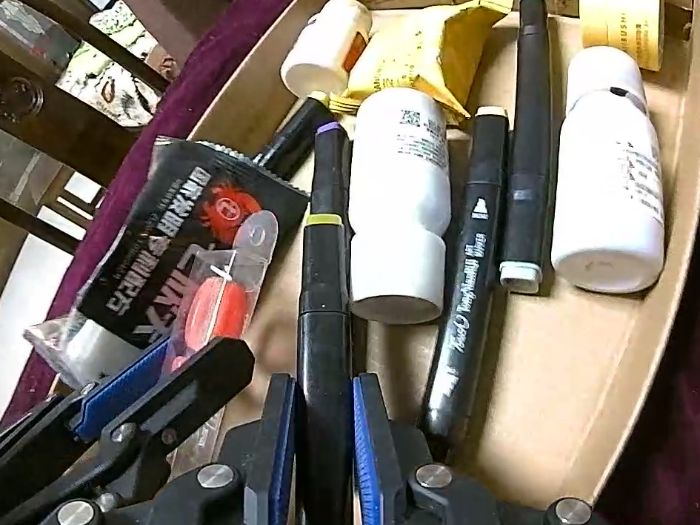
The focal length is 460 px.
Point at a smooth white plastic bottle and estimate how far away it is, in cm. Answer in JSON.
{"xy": [398, 207], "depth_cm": 13.5}
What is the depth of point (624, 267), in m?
0.103
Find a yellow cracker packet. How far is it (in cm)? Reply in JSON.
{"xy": [431, 53], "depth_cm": 15.4}
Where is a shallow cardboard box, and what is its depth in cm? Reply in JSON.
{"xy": [571, 362], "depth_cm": 11.9}
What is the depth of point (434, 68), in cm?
15.2
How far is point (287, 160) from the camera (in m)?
0.202
